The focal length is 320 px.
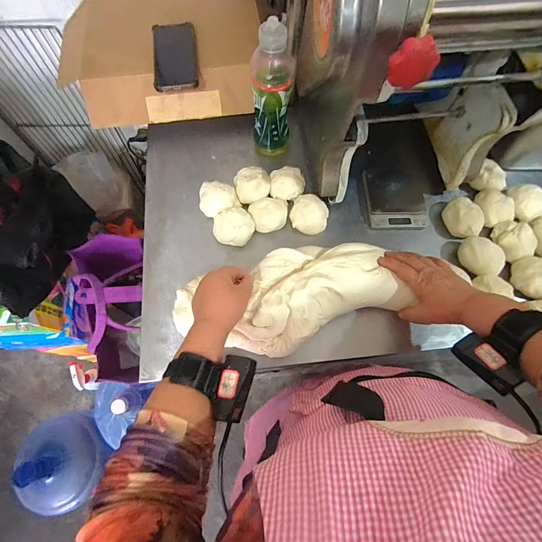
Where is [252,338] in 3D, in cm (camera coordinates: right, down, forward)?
(-2.8, 10.1, 47.1)

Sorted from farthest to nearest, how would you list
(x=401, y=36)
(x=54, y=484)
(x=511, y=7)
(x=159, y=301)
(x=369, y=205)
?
(x=54, y=484), (x=369, y=205), (x=159, y=301), (x=511, y=7), (x=401, y=36)

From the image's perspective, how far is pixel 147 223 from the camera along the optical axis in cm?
57.8

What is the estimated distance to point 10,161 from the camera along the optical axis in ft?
2.340

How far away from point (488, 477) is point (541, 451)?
1.90 inches

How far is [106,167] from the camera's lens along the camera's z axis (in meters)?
0.889

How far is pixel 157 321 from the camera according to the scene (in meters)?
0.516

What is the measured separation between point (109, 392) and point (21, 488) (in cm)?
26.3

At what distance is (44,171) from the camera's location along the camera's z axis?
689 mm

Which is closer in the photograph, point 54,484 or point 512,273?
point 512,273

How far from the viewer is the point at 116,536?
0.235 m

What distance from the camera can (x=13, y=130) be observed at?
3.247 ft

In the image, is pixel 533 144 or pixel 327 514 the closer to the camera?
pixel 327 514

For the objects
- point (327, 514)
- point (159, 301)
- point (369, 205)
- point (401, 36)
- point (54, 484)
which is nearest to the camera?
point (327, 514)

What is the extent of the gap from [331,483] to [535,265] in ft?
1.774

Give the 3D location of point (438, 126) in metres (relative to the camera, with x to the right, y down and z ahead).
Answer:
(0.314, -0.272, 0.594)

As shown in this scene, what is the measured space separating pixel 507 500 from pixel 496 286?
42.2cm

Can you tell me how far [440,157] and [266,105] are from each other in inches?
13.52

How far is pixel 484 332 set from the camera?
0.390 meters

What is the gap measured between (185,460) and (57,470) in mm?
778

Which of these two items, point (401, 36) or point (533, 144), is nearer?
point (401, 36)

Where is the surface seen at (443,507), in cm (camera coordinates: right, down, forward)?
(9.1, 12.5, 16.8)

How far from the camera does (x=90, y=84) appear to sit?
0.568m
